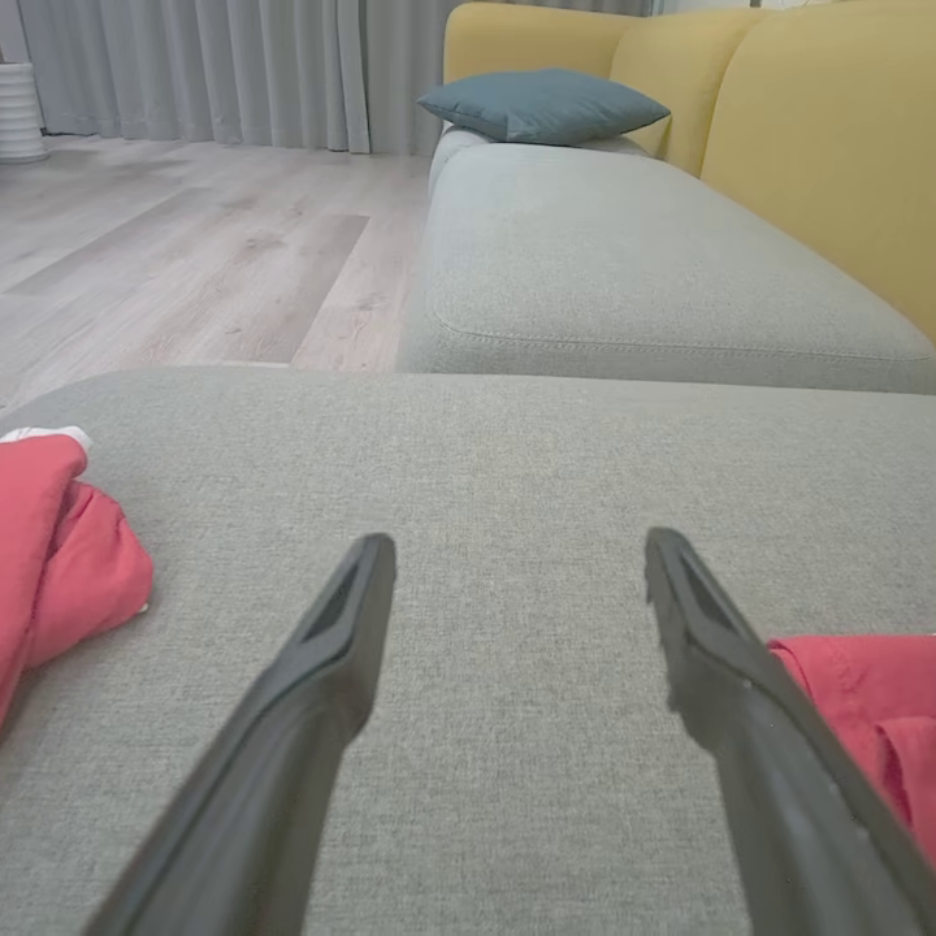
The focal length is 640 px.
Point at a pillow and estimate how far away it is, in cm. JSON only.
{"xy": [541, 103], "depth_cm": 150.2}
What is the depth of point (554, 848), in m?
0.17
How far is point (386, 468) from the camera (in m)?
0.31
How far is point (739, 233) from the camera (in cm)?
87.2
